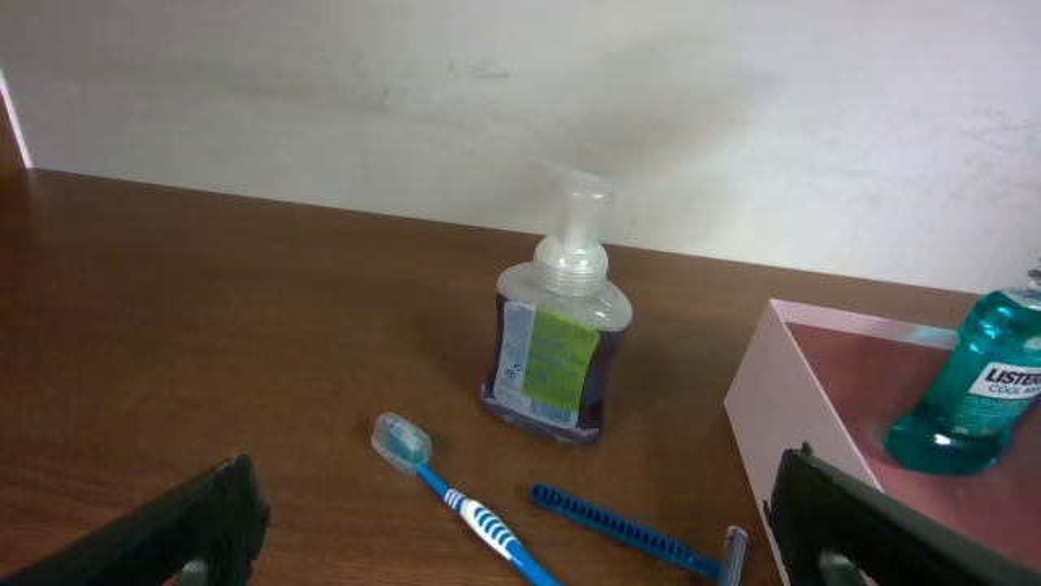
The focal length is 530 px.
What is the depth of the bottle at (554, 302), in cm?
29.6
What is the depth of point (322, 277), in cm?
47.9
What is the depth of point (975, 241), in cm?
62.7
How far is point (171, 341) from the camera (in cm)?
37.7
